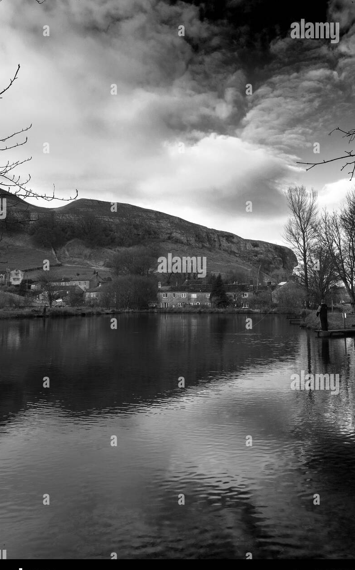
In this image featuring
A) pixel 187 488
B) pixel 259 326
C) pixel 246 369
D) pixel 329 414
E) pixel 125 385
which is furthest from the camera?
pixel 259 326

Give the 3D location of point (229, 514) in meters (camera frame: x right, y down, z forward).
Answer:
(0.63, 2.80, 5.12)

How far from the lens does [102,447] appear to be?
763cm

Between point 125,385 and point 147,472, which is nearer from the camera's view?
point 147,472

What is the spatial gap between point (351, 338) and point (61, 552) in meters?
26.4

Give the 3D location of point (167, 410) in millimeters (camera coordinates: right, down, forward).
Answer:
(-243, 3025, 10139)

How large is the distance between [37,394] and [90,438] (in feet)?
15.1

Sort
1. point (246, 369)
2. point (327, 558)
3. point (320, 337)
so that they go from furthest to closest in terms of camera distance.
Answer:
point (320, 337) → point (246, 369) → point (327, 558)

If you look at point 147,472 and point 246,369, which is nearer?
point 147,472

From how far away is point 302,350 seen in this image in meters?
21.0

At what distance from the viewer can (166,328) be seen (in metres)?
40.0

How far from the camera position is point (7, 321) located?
55.0 m

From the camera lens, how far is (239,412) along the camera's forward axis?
986cm

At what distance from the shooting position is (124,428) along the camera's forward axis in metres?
8.73

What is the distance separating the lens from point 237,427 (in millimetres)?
8639

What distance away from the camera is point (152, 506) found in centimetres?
540

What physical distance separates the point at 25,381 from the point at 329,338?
66.9ft

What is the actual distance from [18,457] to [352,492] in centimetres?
531

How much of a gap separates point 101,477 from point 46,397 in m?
5.92

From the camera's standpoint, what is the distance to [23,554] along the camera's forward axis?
14.7 ft

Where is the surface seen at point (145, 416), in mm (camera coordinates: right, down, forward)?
(-737, 3018, 9637)

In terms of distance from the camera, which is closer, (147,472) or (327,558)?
(327,558)

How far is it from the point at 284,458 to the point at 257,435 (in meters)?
1.18
